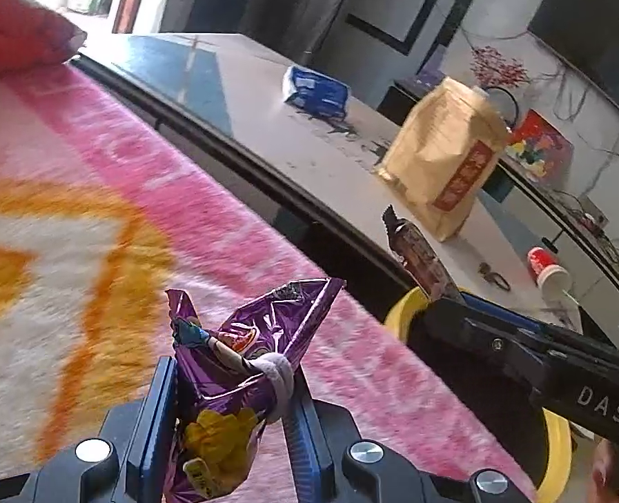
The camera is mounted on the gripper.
crumpled purple wrapper pixel ... (232, 387)
Distance (point (513, 344), point (241, 362)) ... 11 centimeters
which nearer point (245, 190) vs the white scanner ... no white scanner visible
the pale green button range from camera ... can't see any pale green button
